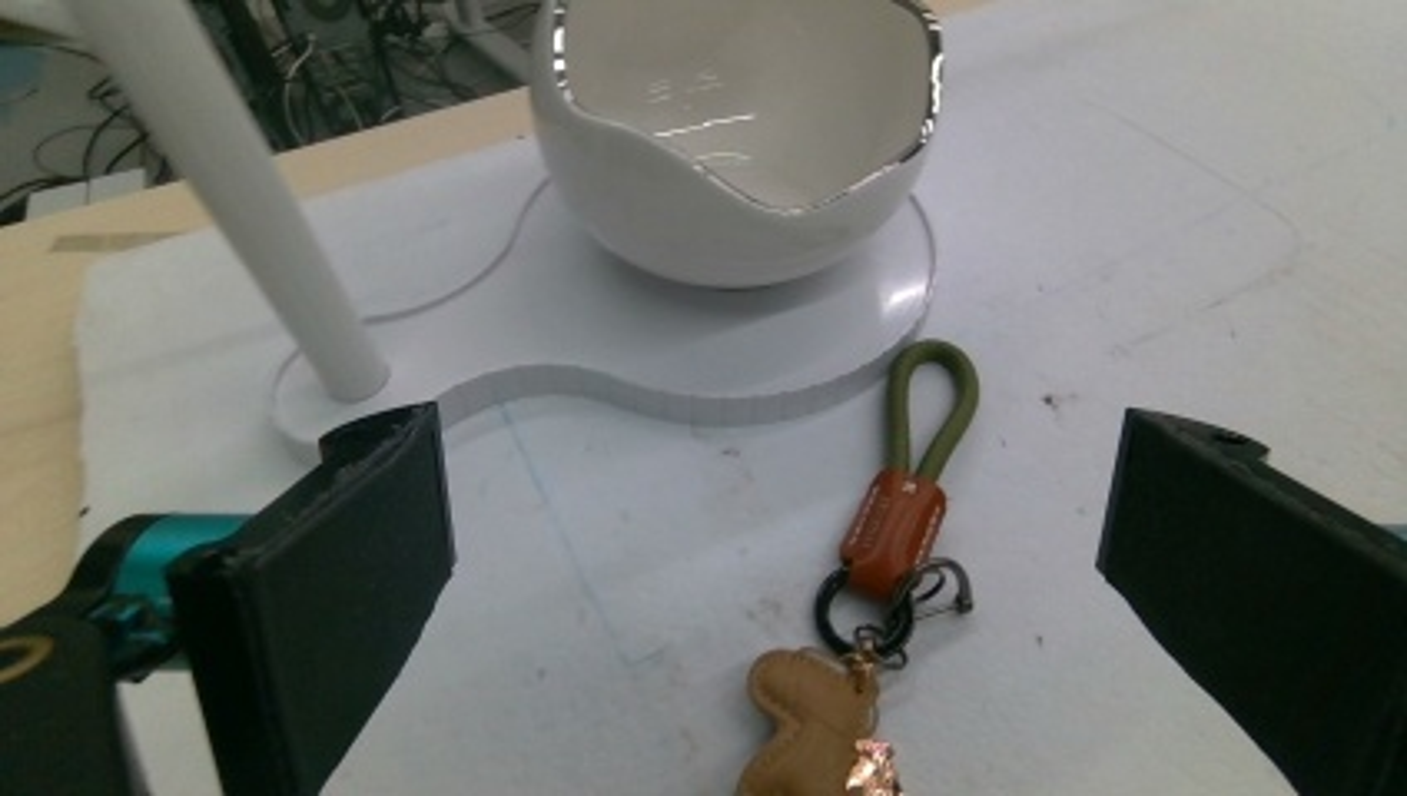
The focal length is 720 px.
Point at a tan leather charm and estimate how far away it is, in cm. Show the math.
Position in the image: (890, 538)
Edges: (863, 593), (921, 477)
Size in pixels = sqrt((921 - 863)^2 + (593 - 477)^2) = 130 px
True size ≈ 4.0 cm
Depth = focal length * true size / size in pixels = 720 * 4.0 / 130 = 22.2 cm
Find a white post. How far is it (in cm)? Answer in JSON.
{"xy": [157, 38], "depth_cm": 14.7}
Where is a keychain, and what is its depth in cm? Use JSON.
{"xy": [824, 757], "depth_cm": 17.4}
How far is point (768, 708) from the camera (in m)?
0.181
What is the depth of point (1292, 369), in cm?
26.2
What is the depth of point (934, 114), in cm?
23.2
